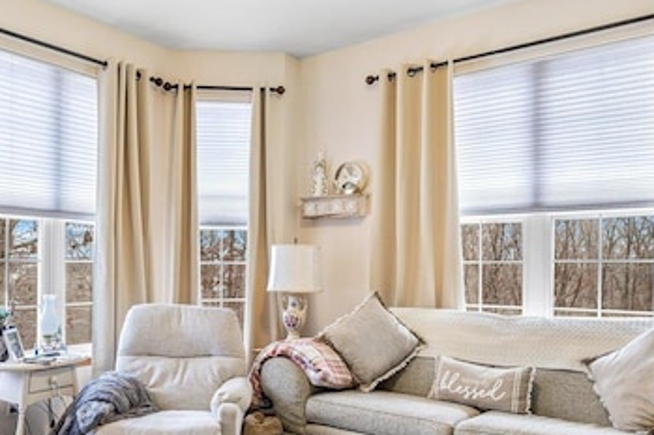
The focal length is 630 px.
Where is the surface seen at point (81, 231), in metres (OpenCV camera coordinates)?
(-1.61, 0.09, 3.98)

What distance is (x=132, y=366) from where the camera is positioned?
3537mm

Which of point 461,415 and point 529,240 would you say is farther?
point 529,240

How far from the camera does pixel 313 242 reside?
477 centimetres

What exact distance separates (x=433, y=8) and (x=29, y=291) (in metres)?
3.04

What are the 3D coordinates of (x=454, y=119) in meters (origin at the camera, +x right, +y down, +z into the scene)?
(0.78, -0.60, 4.22)

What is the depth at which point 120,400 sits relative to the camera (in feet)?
10.1

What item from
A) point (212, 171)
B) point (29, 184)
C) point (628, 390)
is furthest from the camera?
point (212, 171)

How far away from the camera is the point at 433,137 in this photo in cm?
421

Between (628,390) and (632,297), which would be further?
(632,297)

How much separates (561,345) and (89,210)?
9.45 ft

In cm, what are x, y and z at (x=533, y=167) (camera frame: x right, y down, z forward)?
(119, -28, 400)

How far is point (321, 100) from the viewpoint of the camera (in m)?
4.84

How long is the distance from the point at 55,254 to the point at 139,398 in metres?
1.15

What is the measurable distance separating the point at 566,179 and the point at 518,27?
0.96 m

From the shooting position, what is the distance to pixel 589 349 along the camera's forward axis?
11.0 feet

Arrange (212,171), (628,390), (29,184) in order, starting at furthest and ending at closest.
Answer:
(212,171) > (29,184) > (628,390)

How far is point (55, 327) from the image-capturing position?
137 inches

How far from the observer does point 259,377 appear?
12.1ft

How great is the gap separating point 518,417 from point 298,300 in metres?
1.72

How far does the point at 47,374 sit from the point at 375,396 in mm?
1798

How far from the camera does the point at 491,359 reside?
3562mm
